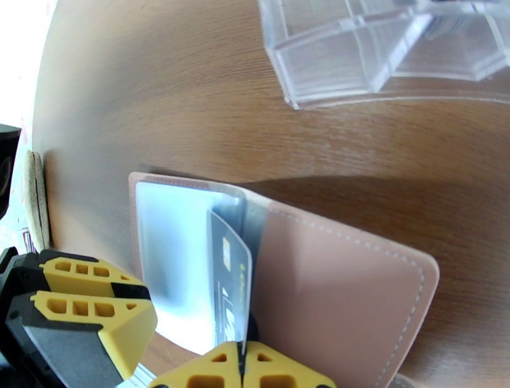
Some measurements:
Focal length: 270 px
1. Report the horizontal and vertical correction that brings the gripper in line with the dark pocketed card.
Centering the claw on the dark pocketed card means moving it 0.008 metres to the left and 0.025 metres up.
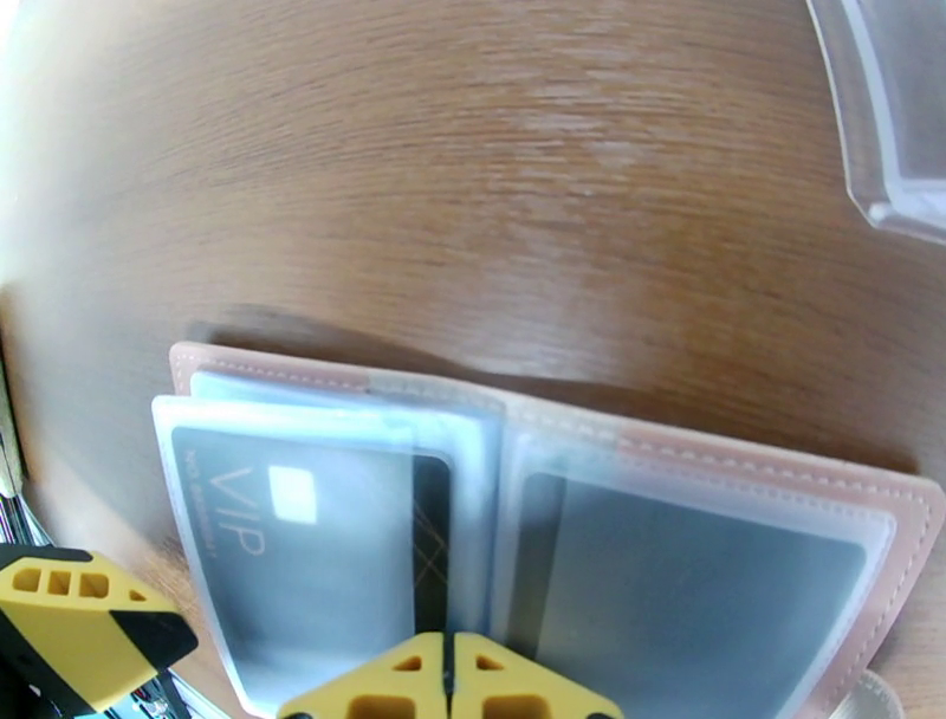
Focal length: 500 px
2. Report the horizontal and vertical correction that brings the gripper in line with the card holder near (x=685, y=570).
Centering the claw on the card holder near (x=685, y=570) means moving it 0.030 metres to the right and 0.032 metres up.
